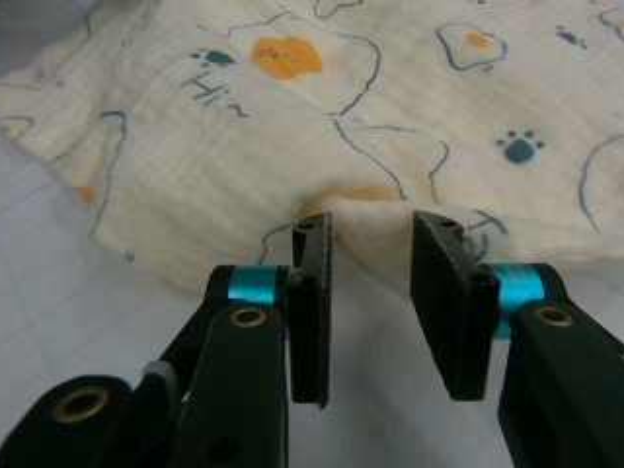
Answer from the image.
distance from camera to the point at (242,88): 17 centimetres
distance from camera to the point at (158,127): 17 centimetres
distance from camera to the cloth located at (463,108): 17 centimetres
distance from camera to the point at (121,373): 13 centimetres
distance from camera to the point at (192,363): 7 centimetres
distance from camera to the point at (199,213): 14 centimetres
camera-to-point at (340,363) distance: 12 centimetres
range to the point at (69,289): 15 centimetres
